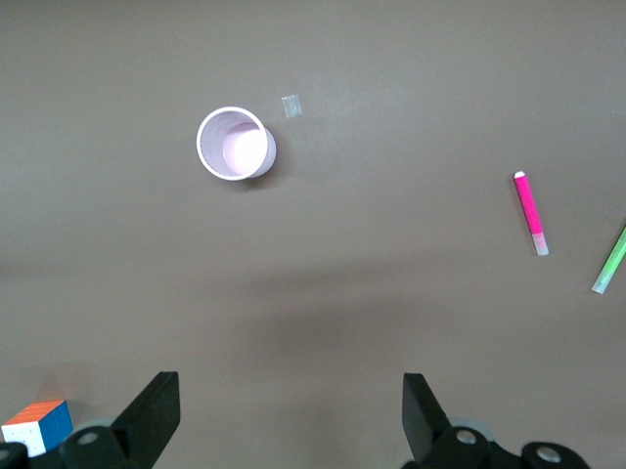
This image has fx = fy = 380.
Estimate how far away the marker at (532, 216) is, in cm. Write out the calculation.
Physical size ≈ 13.4 cm
Opposite edges: (518, 172), (544, 254)
Apparent size = sqrt((544 - 518)^2 + (254 - 172)^2) = 86 px
Depth = focal length * physical size / apparent size = 380 * 13.4 / 86 = 59.2 cm
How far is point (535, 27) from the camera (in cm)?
51.5
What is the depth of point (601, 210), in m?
0.56
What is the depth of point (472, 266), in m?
0.58
